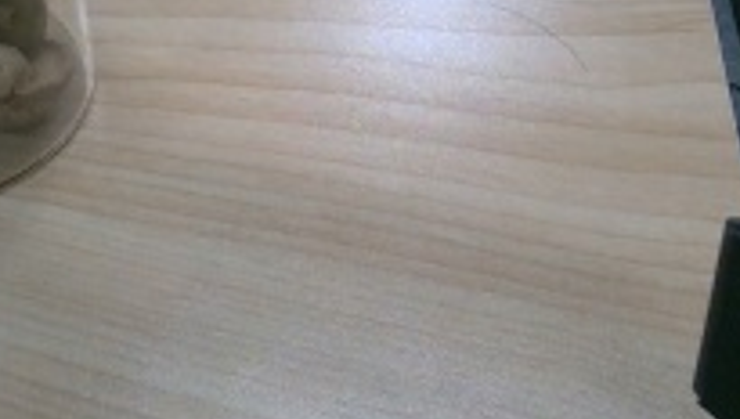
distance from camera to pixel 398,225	14.0 cm
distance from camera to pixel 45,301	11.9 cm
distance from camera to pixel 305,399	11.8 cm
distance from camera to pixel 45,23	12.1 cm
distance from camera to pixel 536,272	13.9 cm
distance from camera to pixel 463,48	17.2 cm
